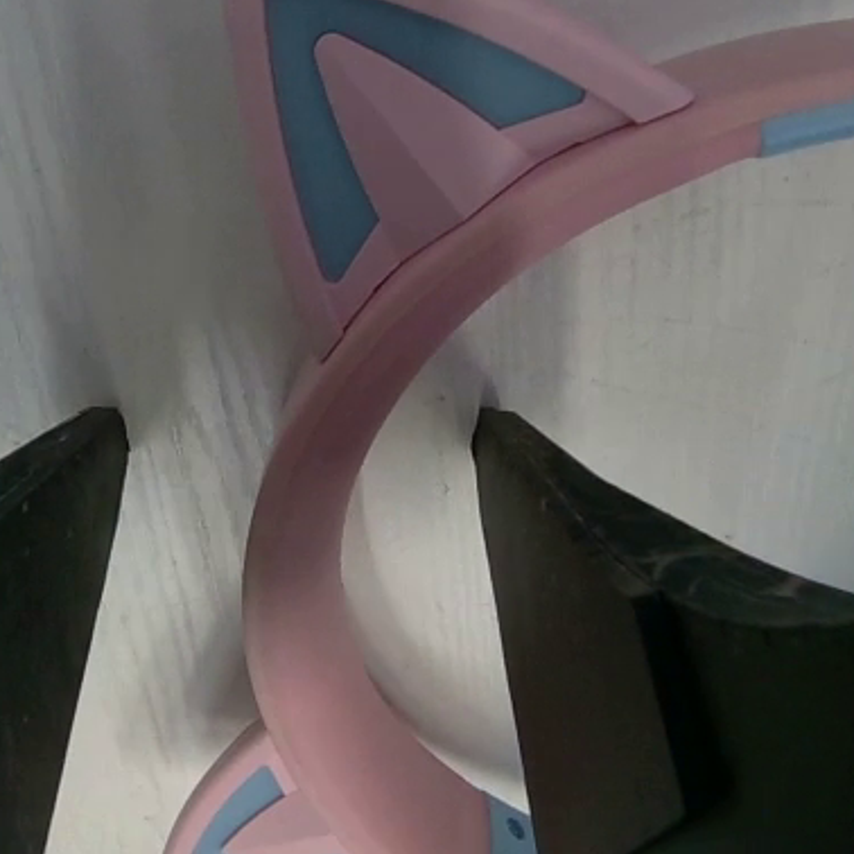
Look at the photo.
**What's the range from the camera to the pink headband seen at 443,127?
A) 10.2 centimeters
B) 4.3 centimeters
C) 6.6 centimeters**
A

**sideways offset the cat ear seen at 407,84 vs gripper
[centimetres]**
1.4 centimeters right.

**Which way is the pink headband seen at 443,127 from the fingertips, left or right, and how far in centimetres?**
1.9 centimeters right.

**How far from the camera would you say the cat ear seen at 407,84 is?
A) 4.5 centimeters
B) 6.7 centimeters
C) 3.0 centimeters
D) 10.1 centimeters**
D

